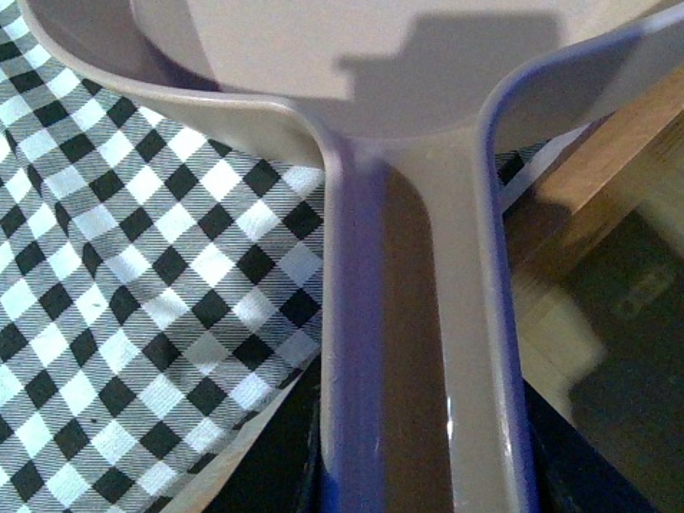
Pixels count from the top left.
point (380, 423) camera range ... 0.085 m
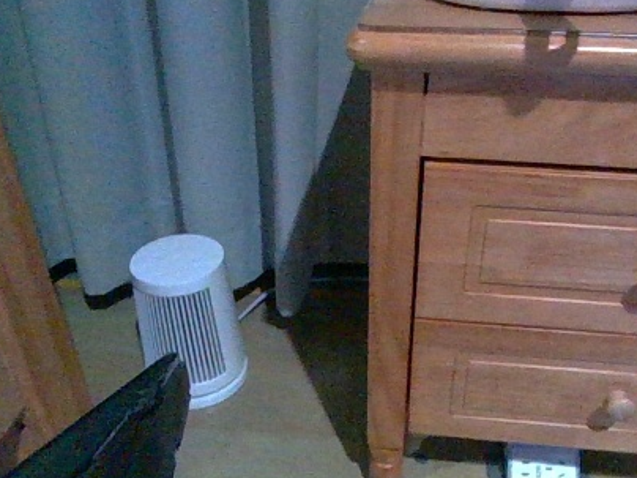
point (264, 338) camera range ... 0.915 m
